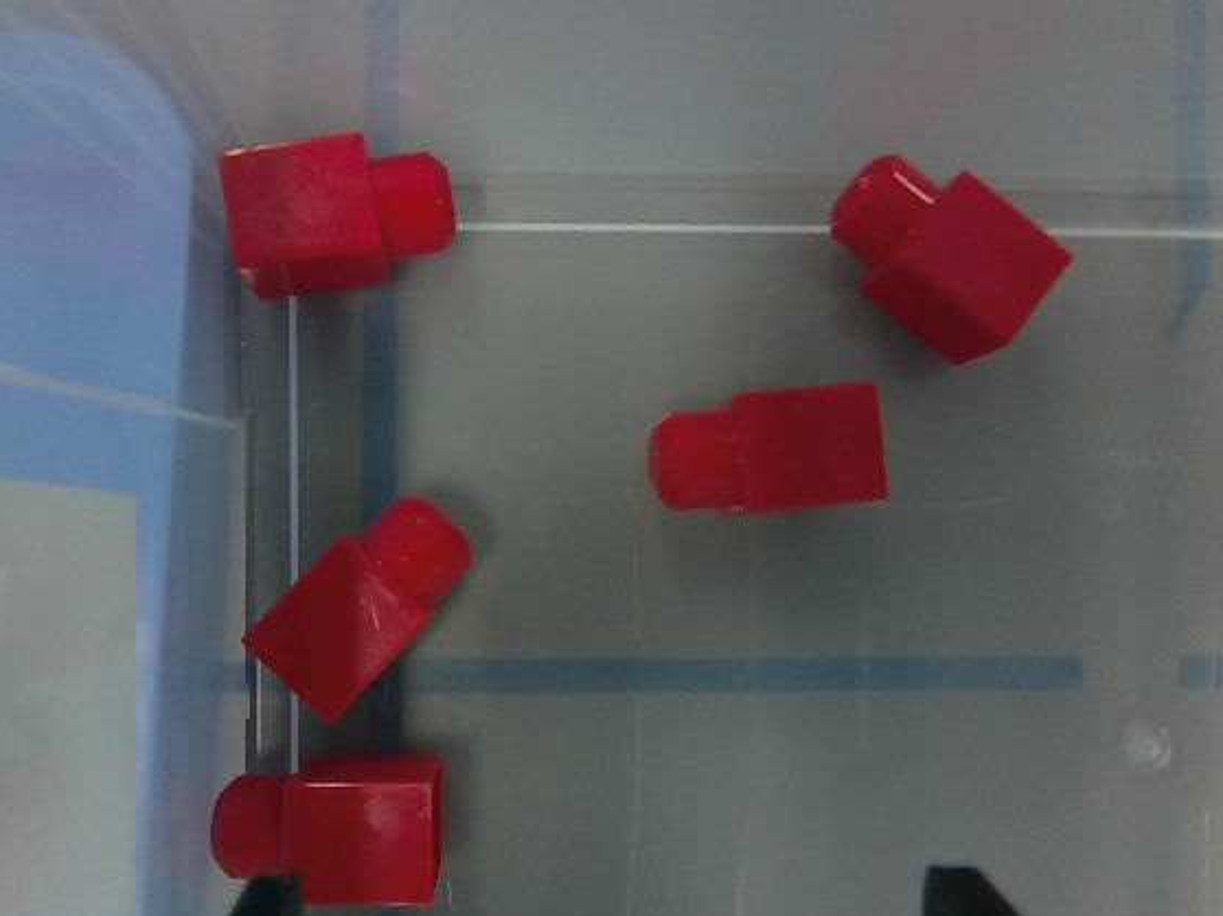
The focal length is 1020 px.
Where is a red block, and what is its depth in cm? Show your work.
Pixel: (963, 264)
Opposite edges: (853, 183), (1026, 318)
Apparent size = √((1026 − 853)² + (318 − 183)²) = 219 px
Actual size ≈ 5.7 cm
Distance from the camera = focal length × actual size ÷ apparent size = 1020 × 5.7 ÷ 219 = 26.5 cm
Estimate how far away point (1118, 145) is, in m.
0.302
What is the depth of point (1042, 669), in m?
0.296
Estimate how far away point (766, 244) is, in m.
0.295
